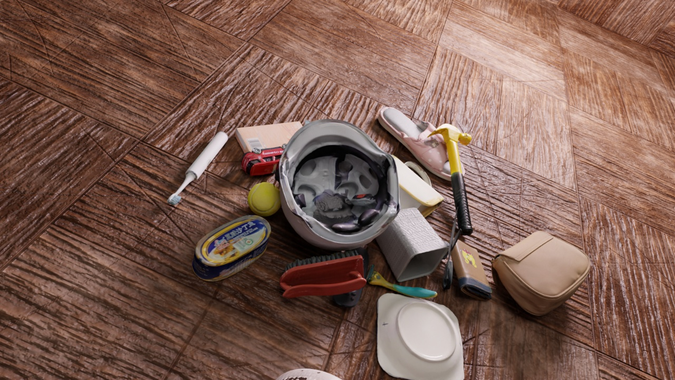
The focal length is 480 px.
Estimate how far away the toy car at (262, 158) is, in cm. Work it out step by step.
Edges: (241, 162), (279, 159)
Actual size across the view ≈ 8.0 cm
Size in pixels = √((279 - 241)² + (162 - 159)²) = 38 px
Depth = focal length · actual size / size in pixels = 480 · 8.0 / 38 = 101.1 cm
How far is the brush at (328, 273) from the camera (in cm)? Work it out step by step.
Edges: (279, 284), (364, 268)
Actual size across the view ≈ 14.7 cm
Size in pixels = √((364 - 279)² + (284 - 268)²) = 86 px
Depth = focal length · actual size / size in pixels = 480 · 14.7 / 86 = 82.0 cm
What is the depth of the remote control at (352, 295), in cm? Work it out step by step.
Edges: (366, 249), (342, 307)
Actual size across the view ≈ 11.5 cm
Size in pixels = √((366 - 342)² + (307 - 249)²) = 63 px
Depth = focal length · actual size / size in pixels = 480 · 11.5 / 63 = 87.6 cm
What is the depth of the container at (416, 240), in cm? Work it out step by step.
Edges: (389, 225), (432, 272)
Actual size across the view ≈ 12.5 cm
Size in pixels = √((432 - 389)² + (272 - 225)²) = 64 px
Depth = focal length · actual size / size in pixels = 480 · 12.5 / 64 = 93.8 cm
